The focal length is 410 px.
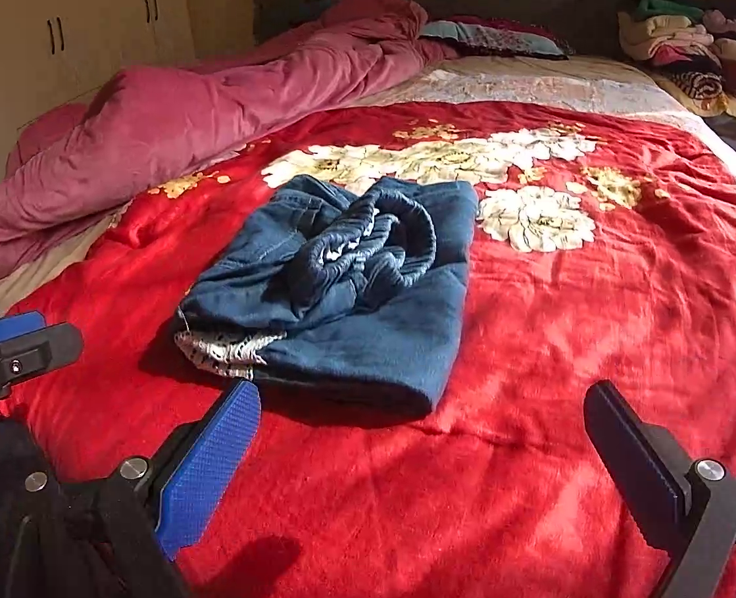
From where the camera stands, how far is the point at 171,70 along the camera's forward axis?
0.559m

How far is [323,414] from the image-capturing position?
22.0cm

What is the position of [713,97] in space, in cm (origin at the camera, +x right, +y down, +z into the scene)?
(125.8, -73.8, 93.6)

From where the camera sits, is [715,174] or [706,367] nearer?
[706,367]

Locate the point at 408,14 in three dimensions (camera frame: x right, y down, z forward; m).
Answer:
(0.123, -1.111, 1.294)

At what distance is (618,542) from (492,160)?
0.406 m

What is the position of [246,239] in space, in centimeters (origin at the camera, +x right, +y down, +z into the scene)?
(-9.4, -4.5, 30.1)

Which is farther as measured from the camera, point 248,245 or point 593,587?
point 248,245

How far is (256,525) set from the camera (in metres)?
0.175

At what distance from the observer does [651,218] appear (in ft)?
1.007

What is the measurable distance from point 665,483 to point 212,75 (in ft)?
2.611

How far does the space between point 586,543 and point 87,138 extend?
708 mm

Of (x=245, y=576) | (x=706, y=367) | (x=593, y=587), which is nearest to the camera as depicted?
(x=593, y=587)

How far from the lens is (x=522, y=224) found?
325mm

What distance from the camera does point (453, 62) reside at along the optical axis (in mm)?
1317

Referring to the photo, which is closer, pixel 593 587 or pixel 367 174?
pixel 593 587

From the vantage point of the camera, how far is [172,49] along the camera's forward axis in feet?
7.337

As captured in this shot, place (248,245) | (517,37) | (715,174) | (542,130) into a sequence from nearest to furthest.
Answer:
(248,245), (715,174), (542,130), (517,37)

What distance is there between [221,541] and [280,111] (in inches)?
28.91

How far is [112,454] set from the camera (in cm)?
21.7

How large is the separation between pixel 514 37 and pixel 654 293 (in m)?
1.580

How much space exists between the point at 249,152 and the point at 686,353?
65.2 centimetres

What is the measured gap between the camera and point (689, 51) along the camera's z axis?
0.941 m
